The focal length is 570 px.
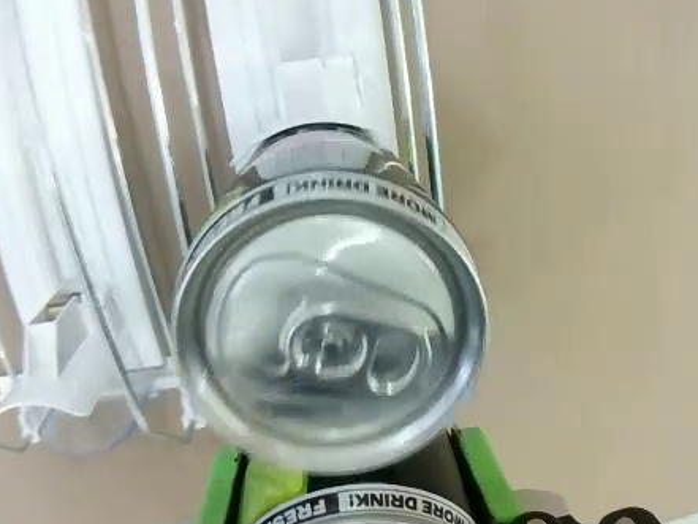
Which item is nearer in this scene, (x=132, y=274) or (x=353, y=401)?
(x=353, y=401)

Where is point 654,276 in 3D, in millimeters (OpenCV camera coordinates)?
(153, 5, 260)

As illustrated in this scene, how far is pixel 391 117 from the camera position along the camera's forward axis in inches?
8.83

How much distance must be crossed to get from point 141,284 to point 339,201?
17.7cm

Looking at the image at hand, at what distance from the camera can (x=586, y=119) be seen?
0.763ft

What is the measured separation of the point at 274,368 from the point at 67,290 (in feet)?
0.596

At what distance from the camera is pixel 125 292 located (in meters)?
0.243

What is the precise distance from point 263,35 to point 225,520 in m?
0.174

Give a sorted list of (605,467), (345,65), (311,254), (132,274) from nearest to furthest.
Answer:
1. (311,254)
2. (345,65)
3. (132,274)
4. (605,467)

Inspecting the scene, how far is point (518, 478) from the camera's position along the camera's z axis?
0.297m

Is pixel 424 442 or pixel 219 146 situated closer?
pixel 424 442

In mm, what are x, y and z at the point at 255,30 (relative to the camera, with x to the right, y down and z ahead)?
(-36, -90, 209)

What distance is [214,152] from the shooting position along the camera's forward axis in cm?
22.7

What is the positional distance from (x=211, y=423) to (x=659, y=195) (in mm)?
235

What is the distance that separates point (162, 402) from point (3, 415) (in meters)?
0.096

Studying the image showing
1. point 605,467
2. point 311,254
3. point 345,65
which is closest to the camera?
point 311,254

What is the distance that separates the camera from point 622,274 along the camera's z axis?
0.848ft

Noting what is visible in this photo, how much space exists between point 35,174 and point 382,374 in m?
0.196

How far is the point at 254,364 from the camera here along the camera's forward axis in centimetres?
9.9

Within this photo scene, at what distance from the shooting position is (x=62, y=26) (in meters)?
0.202

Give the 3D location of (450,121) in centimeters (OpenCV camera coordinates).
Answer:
(4.2, -5.9, 23.1)

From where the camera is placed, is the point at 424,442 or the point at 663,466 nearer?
the point at 424,442

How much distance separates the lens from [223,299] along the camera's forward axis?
0.096 metres
